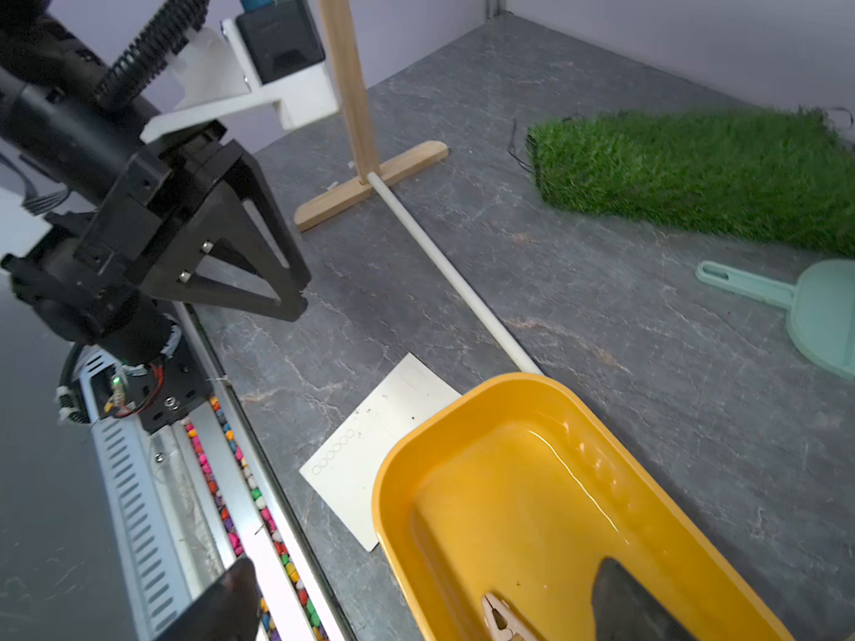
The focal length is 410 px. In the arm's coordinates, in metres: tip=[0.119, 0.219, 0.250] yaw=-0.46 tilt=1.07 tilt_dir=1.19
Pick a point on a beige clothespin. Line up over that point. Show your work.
Beige clothespin: at (516, 634)
Spot straight below the gripper: (468, 628)
Error right in the picture ≈ 0.032 m
Error up in the picture ≈ -0.002 m
Picture right, in the arm's axes = (cos(yaw), sin(yaw)) = (cos(-0.46), sin(-0.46)) = (0.896, -0.444)
Picture up, in the arm's axes = (-sin(yaw), cos(yaw)) = (0.444, 0.896)
Move = error right × picture right + error up × picture up = 0.032 × (0.896, -0.444) + (-0.002) × (0.444, 0.896) = (0.028, -0.016) m
New position = tip + move = (0.119, 0.219) + (0.028, -0.016) = (0.147, 0.203) m
Distance to move = √(0.028² + (-0.016)²) = 0.032 m
Lined up before the move (within 0.02 m)? 0.032 ≥ 0.02, so no
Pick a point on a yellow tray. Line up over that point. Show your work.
Yellow tray: at (512, 493)
Spot straight below the gripper: (468, 628)
Error right in the picture ≈ 0.039 m
Error up in the picture ≈ 0.085 m
Picture right, in the arm's axes = (cos(yaw), sin(yaw)) = (cos(-0.46), sin(-0.46)) = (0.896, -0.444)
Picture up, in the arm's axes = (-sin(yaw), cos(yaw)) = (0.444, 0.896)
Move = error right × picture right + error up × picture up = 0.039 × (0.896, -0.444) + 0.085 × (0.444, 0.896) = (0.073, 0.059) m
New position = tip + move = (0.119, 0.219) + (0.073, 0.059) = (0.192, 0.278) m
Distance to move = √(0.073² + 0.059²) = 0.094 m
Lined up before the move (within 0.02 m)? 0.094 ≥ 0.02, so no
